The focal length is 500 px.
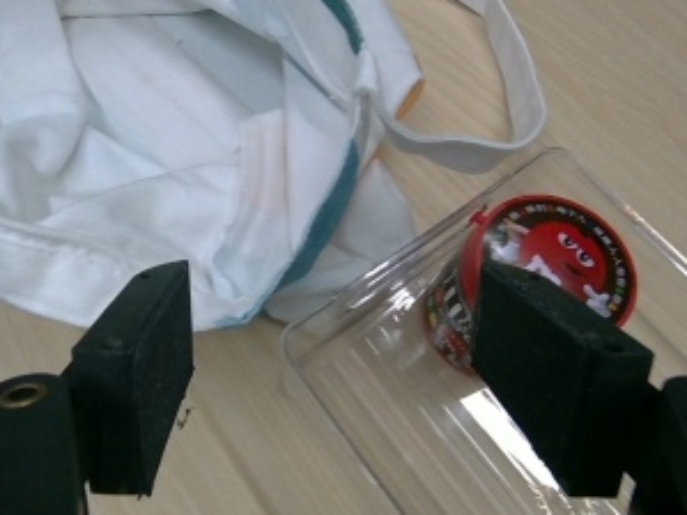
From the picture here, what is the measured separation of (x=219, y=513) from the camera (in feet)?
0.729

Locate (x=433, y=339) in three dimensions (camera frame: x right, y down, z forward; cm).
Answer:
(4.5, 4.2, 26.0)

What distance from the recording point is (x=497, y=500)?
24.3 centimetres

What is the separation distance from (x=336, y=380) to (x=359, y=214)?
0.279 ft

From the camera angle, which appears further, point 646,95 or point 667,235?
point 646,95

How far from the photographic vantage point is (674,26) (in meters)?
0.395

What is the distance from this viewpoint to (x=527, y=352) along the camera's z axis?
0.089 metres

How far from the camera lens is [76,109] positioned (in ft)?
0.865

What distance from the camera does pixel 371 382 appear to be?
0.842ft

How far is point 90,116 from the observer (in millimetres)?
282

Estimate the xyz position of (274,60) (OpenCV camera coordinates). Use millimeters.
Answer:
(-46, -130, 328)

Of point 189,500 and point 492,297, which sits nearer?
point 492,297

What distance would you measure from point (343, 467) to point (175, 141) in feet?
0.680

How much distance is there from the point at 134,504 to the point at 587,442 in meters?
0.212

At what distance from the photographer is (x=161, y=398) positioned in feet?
0.256

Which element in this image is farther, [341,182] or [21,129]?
[21,129]

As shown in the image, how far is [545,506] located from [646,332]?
0.370 feet
